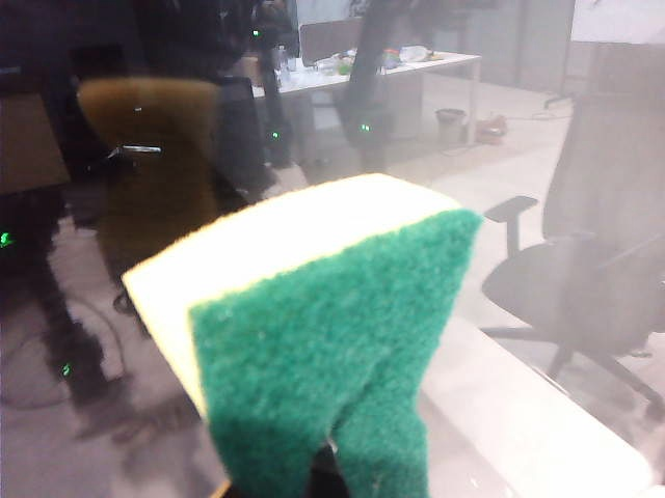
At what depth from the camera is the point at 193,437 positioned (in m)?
0.793

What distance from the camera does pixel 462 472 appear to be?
0.706m

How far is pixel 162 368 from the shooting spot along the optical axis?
93.6 centimetres

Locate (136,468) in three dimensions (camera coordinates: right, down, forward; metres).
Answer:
(-0.324, 0.347, 0.752)

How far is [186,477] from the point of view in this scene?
73.2cm

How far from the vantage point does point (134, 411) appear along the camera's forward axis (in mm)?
848

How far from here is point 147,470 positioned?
0.747m

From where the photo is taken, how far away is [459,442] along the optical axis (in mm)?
739

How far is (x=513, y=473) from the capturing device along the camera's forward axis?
69.8 cm

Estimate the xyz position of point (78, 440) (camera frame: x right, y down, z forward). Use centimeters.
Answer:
(-44.7, 32.4, 80.4)
